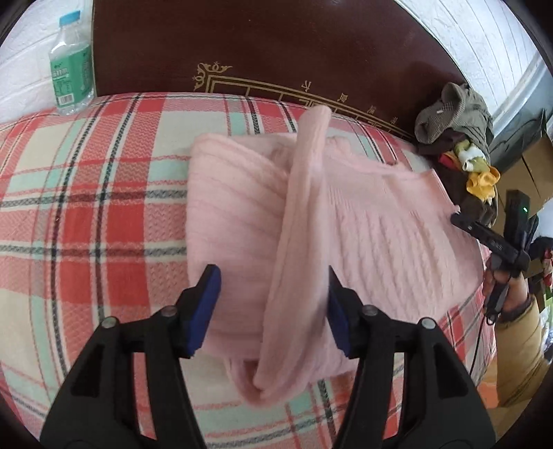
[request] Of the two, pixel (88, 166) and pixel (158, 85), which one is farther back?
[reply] Pixel (158, 85).
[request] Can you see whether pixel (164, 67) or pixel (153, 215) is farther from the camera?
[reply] Pixel (164, 67).
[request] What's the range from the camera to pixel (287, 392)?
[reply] 9.4 centimetres.
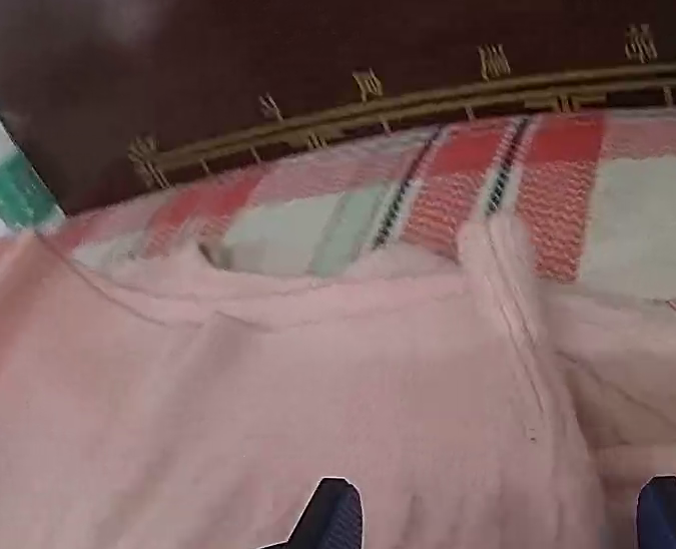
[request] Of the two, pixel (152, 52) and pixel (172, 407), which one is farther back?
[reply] Pixel (152, 52).
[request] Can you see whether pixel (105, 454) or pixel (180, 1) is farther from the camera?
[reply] Pixel (180, 1).
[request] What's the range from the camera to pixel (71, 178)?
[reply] 53.6 centimetres.
